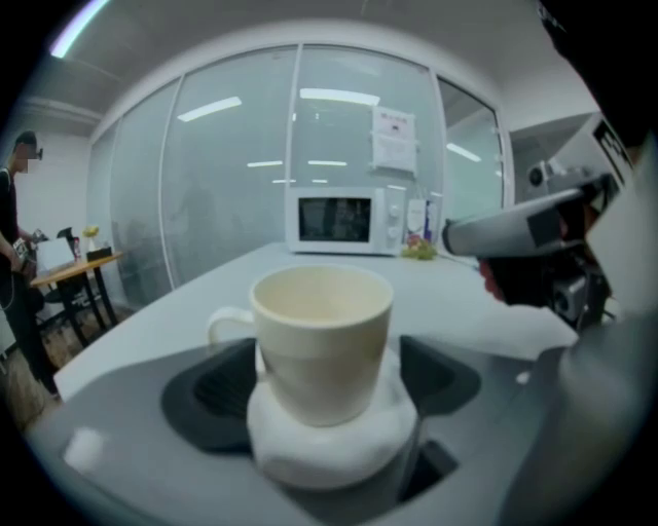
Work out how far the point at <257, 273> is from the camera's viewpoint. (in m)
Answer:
0.375 m
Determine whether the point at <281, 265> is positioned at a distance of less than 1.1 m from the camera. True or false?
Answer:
true
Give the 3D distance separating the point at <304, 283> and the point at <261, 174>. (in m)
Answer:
0.990 m
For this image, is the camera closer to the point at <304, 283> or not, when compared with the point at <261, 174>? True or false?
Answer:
true
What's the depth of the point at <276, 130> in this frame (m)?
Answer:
0.741 m
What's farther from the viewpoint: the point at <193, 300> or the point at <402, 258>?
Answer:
the point at <402, 258>
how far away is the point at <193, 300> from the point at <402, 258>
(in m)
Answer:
0.621 m
